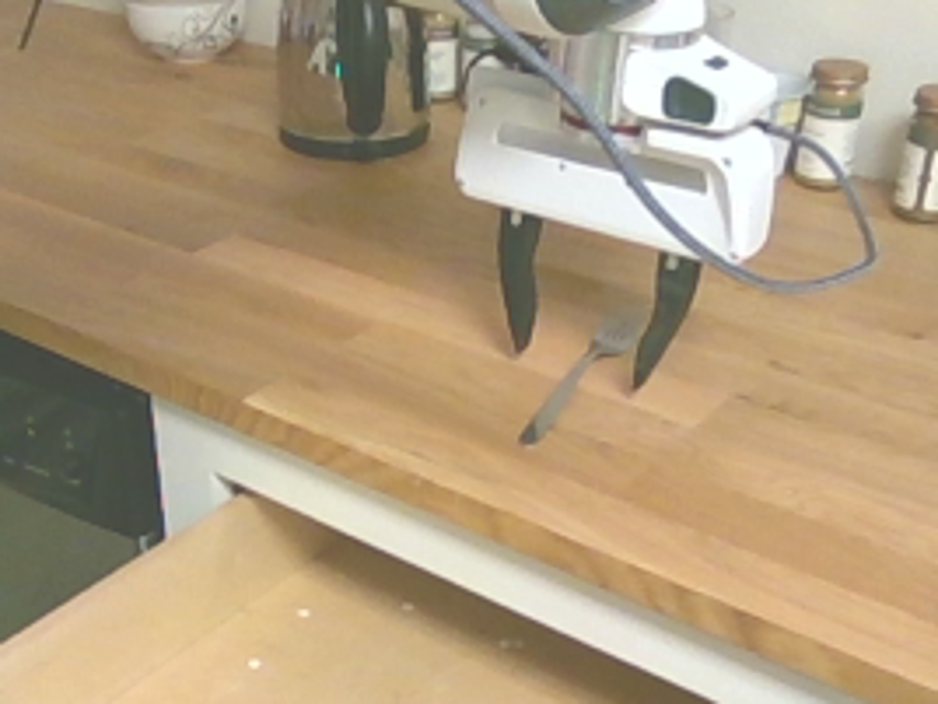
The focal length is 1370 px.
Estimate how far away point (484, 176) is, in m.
0.855
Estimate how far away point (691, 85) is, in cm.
73.3
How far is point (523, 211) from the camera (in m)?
0.855
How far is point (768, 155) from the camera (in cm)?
76.0
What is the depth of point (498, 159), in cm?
84.4
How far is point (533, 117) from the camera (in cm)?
81.7
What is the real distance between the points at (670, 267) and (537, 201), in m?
0.092
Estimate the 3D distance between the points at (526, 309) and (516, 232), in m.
0.051
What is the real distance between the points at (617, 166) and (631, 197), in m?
0.020
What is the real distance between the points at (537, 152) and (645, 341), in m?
0.132
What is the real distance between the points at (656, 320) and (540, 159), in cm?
12.0
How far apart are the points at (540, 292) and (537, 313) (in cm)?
1.4
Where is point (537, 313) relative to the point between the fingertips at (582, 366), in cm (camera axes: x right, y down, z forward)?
-2.8, -3.5, 1.1
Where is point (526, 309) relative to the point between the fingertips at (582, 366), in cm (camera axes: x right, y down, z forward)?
-3.6, -3.6, -0.2
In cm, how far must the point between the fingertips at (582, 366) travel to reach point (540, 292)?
5.5
